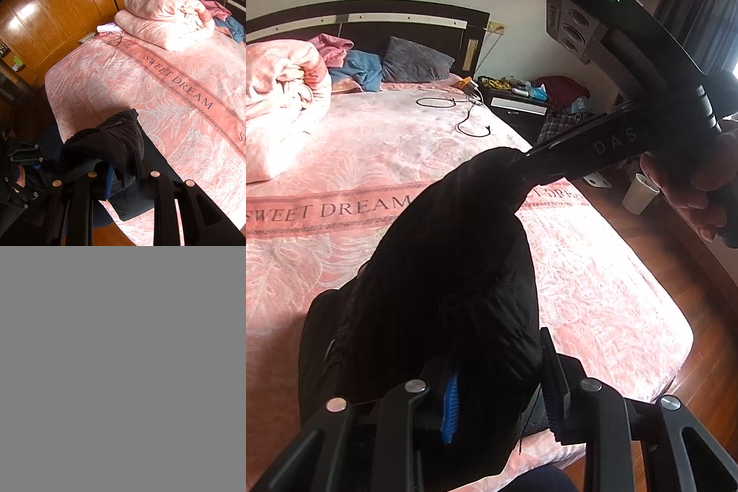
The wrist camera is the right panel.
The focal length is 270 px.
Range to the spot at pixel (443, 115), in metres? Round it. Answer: It's 1.03 metres away.
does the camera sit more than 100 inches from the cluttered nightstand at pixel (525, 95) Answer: no
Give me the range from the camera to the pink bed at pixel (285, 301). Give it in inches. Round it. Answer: Approximately 13 inches.
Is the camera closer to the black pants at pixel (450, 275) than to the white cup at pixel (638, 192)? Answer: yes
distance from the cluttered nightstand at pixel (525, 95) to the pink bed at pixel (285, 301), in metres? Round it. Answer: About 1.92 metres apart.
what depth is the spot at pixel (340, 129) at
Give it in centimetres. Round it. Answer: 77 centimetres.
